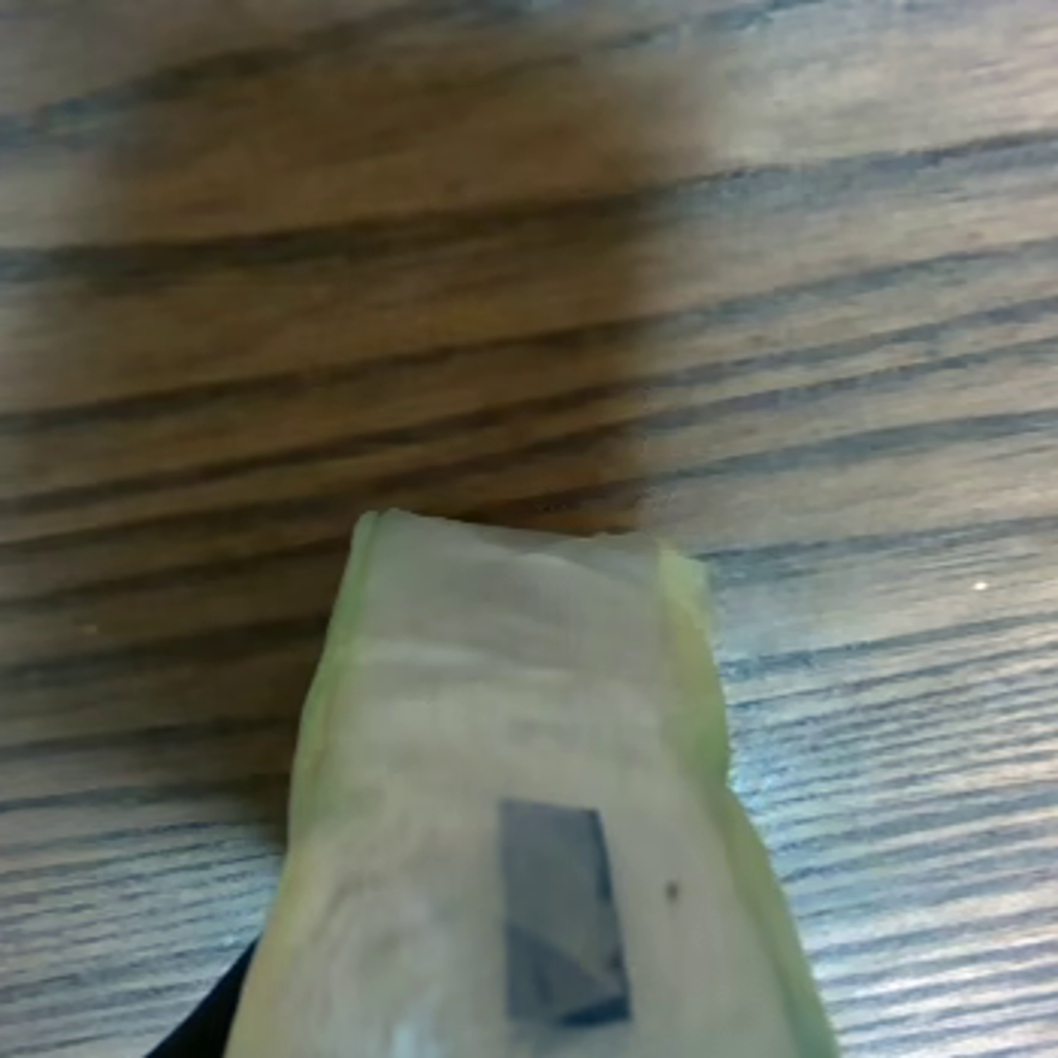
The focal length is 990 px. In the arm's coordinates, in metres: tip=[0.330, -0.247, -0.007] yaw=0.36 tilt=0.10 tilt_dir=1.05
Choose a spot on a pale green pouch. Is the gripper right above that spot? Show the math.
Pale green pouch: at (533, 935)
Going straight down, the gripper lands at: (475, 881)
Gap right in the picture ≈ 0.001 m
Gap up in the picture ≈ 0.025 m (measured parallel to the ground, though from here the point appears below the landing spot)
Picture right, in the arm's axes = (cos(yaw), sin(yaw)) = (cos(0.36), sin(0.36)) = (0.936, 0.352)
Picture up, in the arm's axes = (-sin(yaw), cos(yaw)) = (-0.352, 0.936)
Move = gap right × picture right + gap up × picture up = 0.001 × (0.936, 0.352) + 0.025 × (-0.352, 0.936) = (-0.008, 0.024) m
New position = tip + move = (0.330, -0.247) + (-0.008, 0.024) = (0.322, -0.223) m
Length of the move = √((-0.008)² + 0.024²) = 0.025 m
Lined up (within 0.02 m)? 0.025 ≥ 0.02, so no
